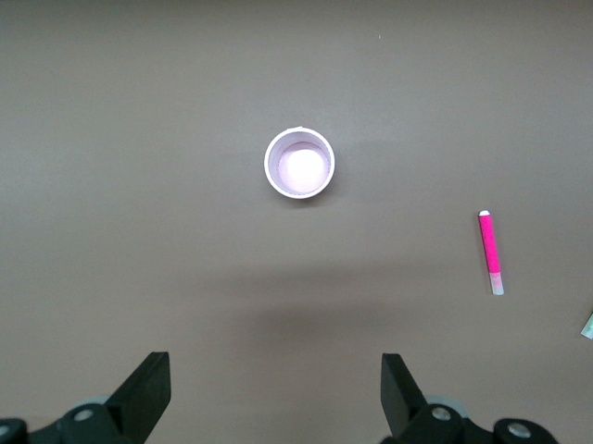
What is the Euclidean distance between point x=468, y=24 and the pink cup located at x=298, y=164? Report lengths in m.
0.320m
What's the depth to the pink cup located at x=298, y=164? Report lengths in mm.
542mm
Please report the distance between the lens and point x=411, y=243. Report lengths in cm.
55.5cm
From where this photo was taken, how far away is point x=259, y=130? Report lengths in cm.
55.0cm
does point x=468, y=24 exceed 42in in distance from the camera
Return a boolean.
false
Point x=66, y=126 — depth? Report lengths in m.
0.567m
